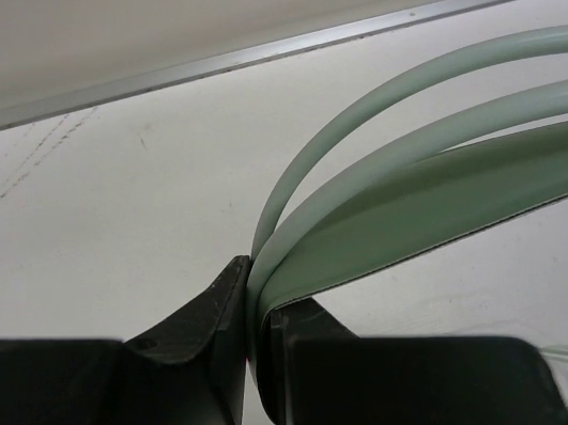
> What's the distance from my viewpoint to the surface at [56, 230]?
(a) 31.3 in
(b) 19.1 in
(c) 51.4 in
b
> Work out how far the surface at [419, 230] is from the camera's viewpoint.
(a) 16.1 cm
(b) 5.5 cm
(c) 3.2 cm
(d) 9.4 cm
d
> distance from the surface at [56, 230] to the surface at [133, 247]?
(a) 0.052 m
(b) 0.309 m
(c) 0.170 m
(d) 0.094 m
d
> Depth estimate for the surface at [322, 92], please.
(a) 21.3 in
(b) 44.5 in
a
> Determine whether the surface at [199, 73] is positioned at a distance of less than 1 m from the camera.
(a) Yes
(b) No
a
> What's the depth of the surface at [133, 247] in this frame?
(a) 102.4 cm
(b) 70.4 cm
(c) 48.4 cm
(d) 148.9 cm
c
